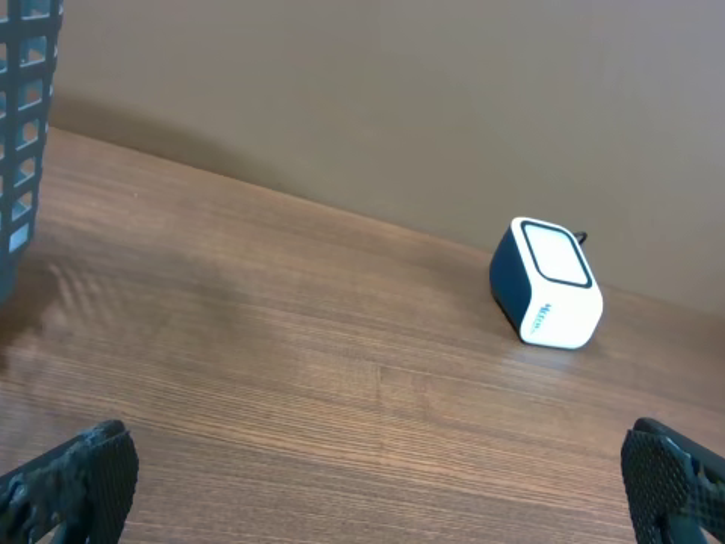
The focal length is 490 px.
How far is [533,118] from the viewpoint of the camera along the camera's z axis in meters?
0.566

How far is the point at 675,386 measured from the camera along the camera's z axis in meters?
0.505

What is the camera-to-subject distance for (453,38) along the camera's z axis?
1.713 ft

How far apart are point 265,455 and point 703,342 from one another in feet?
1.997

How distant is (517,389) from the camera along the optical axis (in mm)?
417

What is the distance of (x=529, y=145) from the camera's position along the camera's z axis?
1.911 ft

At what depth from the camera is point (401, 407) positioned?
1.165ft

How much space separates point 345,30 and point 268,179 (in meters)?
0.193

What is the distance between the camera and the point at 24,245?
1.030 feet

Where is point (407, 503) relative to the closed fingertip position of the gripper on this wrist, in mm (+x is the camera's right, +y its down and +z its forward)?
(24, 104, 194)

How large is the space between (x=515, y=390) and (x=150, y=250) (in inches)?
13.18

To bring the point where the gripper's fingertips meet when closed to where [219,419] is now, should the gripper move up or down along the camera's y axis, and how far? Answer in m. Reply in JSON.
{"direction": "down", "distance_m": 0.055}

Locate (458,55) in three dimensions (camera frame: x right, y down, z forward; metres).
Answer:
(0.105, -0.237, 0.531)

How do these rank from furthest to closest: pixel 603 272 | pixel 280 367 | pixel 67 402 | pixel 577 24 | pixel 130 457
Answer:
pixel 603 272 > pixel 577 24 > pixel 280 367 > pixel 67 402 > pixel 130 457

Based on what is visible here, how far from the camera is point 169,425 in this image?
0.938 feet

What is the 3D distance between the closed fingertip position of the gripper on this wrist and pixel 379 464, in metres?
0.228

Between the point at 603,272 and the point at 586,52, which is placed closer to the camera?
the point at 586,52

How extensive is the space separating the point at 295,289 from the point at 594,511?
0.288 meters

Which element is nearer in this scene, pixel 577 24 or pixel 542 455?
pixel 542 455

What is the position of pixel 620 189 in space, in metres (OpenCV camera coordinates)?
(0.329, -0.105, 0.611)

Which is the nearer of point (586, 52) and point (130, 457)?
point (130, 457)

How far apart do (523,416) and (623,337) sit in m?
0.252

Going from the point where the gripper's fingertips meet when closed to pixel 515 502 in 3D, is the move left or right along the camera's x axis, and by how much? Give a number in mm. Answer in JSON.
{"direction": "right", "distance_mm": 97}

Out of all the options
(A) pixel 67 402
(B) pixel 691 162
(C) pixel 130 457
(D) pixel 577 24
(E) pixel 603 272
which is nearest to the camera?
(C) pixel 130 457

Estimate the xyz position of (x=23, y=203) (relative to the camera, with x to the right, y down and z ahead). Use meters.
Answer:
(-0.205, -0.042, 0.303)

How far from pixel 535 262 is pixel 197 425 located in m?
0.345

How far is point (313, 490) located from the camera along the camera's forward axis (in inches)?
10.93
